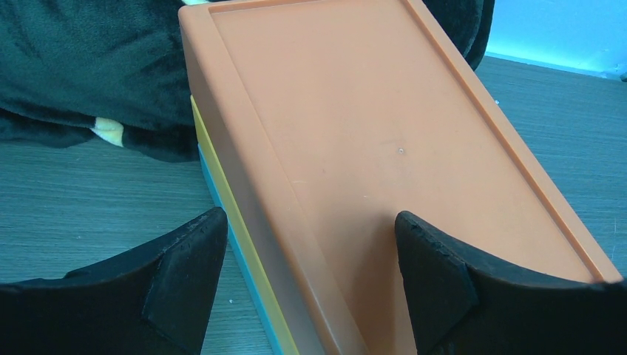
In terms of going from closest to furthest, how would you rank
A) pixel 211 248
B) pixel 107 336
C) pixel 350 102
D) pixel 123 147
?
pixel 107 336 < pixel 211 248 < pixel 350 102 < pixel 123 147

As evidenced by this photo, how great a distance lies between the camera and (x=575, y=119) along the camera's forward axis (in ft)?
1.875

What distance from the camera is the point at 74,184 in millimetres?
320

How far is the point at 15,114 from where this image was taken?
11.72 inches

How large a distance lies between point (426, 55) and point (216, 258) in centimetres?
17.3

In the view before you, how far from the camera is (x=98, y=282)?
0.063 meters

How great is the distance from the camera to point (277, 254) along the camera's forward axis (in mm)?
142

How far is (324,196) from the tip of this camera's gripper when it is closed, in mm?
13

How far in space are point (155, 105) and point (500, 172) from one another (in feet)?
0.951

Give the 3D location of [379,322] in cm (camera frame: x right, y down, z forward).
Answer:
(2.7, 5.9, 13.1)

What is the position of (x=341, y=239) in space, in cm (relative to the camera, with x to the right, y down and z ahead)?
(1.3, 2.6, 14.0)

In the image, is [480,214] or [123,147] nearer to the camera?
[480,214]

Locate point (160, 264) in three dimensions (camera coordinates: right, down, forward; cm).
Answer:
(-4.1, 2.3, 8.6)

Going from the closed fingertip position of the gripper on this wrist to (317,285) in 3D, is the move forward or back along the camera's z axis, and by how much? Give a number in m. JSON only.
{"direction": "back", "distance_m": 0.023}

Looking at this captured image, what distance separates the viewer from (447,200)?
16.2cm

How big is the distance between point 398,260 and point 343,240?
27 mm

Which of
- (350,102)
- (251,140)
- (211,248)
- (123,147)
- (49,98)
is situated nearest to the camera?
(211,248)

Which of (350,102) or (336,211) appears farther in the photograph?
(350,102)

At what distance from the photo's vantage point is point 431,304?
4.04 inches

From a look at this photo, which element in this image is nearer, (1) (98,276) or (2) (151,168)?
(1) (98,276)

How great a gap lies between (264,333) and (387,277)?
0.219 m

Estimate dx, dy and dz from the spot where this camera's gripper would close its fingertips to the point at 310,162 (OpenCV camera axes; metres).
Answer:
(0.001, -0.026, 0.003)

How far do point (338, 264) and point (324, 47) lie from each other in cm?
12.5

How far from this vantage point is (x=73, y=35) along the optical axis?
0.781 ft

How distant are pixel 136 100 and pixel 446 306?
0.305m

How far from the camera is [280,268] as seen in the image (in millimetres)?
144

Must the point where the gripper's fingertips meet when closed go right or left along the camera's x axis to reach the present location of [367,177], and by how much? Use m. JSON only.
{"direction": "right", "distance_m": 0.029}
